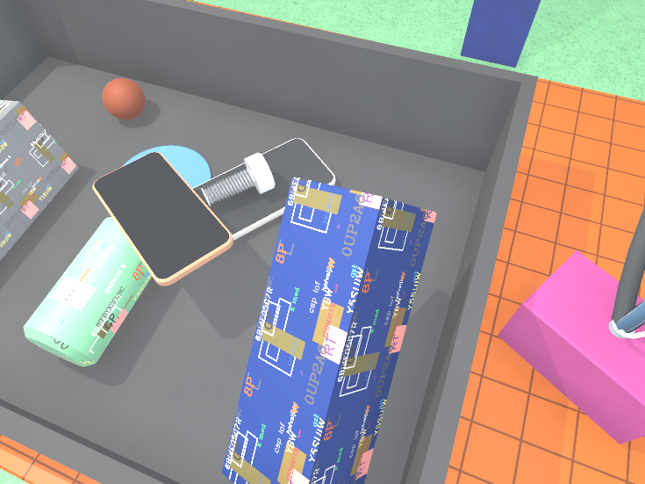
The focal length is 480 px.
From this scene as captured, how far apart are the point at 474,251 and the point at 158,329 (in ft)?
0.903

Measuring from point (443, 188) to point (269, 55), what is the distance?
0.736 ft

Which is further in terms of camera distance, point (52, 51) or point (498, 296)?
point (52, 51)

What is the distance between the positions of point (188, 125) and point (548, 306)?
0.422 m

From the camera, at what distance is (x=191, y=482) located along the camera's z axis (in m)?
0.356

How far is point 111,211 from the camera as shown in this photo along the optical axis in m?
0.405

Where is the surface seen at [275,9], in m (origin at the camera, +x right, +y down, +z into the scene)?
(-0.194, -0.971, 1.984)

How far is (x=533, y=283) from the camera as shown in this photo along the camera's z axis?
0.438 metres

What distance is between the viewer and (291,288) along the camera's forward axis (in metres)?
0.288

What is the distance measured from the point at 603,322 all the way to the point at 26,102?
0.654 meters

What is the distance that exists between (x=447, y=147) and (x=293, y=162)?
0.161m

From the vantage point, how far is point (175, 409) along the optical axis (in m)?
0.385

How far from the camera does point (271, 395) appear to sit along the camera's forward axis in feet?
0.958

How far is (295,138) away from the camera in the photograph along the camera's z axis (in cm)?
53.8

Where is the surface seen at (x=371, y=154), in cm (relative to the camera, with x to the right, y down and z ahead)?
(5.4, -9.6, 52.2)

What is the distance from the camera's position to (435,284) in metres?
0.437

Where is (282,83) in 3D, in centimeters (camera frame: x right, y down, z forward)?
(-4.3, -17.0, 51.0)

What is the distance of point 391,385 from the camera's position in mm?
390

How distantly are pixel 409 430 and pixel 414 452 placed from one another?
0.053 metres
